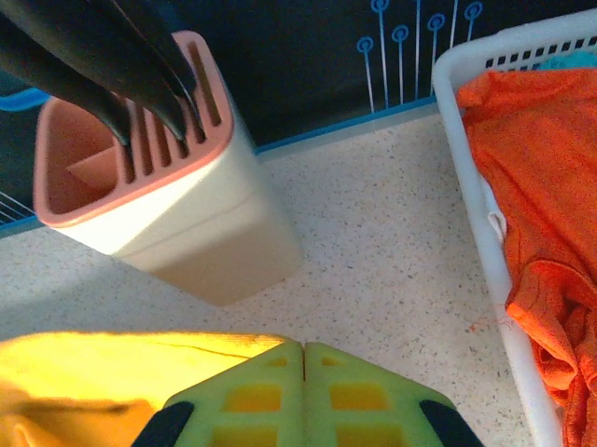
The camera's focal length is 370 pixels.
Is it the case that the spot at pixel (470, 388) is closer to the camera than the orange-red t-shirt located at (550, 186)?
no

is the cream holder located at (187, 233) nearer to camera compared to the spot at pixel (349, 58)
yes

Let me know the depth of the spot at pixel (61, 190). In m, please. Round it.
Depth: 0.23 m.

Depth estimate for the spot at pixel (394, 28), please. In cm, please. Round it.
36 cm, roughly.

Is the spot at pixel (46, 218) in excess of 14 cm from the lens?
yes

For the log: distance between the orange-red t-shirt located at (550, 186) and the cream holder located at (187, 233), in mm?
Estimated: 249 mm.

